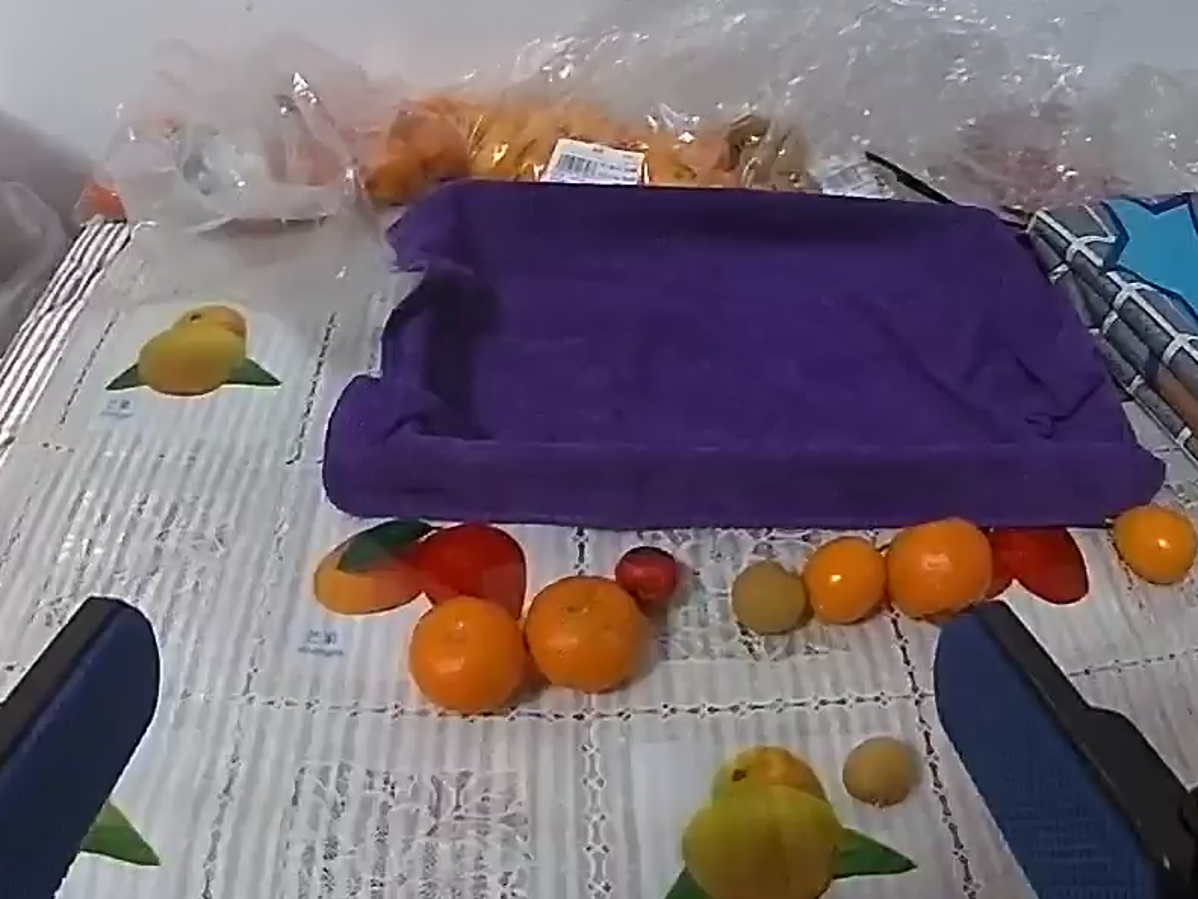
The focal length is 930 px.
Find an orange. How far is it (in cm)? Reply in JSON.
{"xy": [468, 662], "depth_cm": 29.3}
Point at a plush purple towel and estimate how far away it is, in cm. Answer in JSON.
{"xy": [593, 353], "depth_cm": 45.3}
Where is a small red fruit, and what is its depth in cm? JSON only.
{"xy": [643, 572], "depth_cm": 33.6}
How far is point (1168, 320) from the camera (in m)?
0.41
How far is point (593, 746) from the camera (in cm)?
29.6
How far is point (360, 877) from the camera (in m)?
0.25
